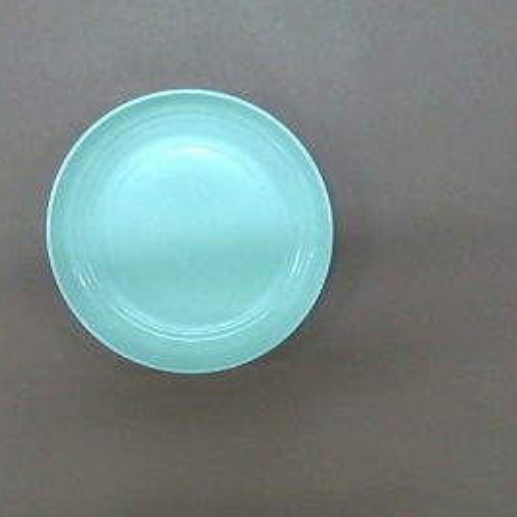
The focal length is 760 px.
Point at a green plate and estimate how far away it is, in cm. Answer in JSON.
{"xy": [189, 206], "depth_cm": 53.6}
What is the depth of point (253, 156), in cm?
52.6
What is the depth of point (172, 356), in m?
0.54
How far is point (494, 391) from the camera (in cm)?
56.3
